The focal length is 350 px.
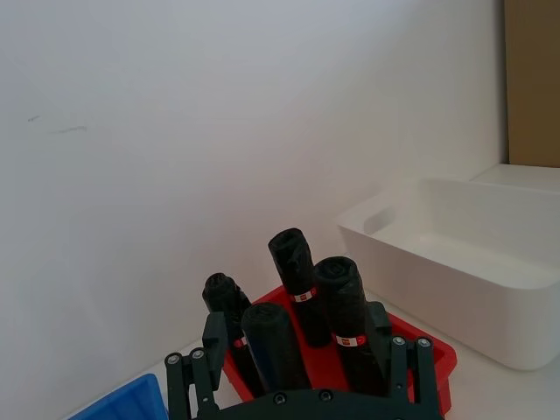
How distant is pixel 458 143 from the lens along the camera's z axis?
770 mm

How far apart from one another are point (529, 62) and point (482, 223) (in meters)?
0.44

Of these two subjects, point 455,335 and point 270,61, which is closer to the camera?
point 455,335

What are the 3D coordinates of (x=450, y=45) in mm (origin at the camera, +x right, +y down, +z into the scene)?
(349, -329, 707)

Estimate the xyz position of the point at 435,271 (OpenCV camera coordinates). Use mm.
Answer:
(164, 71, 366)

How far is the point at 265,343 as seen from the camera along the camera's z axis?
0.880ft

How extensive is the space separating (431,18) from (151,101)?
563 millimetres

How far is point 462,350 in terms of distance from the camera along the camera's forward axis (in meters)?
0.39

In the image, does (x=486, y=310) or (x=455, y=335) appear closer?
(x=486, y=310)

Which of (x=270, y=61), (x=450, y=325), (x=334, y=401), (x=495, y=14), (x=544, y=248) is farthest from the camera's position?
(x=495, y=14)

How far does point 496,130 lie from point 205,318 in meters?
0.79

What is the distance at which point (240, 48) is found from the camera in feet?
1.64

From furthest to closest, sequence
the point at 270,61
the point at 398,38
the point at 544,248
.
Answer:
1. the point at 398,38
2. the point at 270,61
3. the point at 544,248

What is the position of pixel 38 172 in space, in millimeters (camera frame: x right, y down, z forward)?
(-282, -37, 395)

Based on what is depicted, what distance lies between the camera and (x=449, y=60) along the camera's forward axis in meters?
0.71

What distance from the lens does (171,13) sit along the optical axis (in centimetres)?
44.6

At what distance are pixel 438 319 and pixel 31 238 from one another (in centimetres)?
48.7

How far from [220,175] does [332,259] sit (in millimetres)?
243

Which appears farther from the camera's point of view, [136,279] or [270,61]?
[270,61]

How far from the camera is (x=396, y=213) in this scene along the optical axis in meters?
0.59

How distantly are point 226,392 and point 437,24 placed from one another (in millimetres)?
749

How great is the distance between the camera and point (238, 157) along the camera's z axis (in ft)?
1.70

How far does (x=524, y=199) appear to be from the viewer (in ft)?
1.47
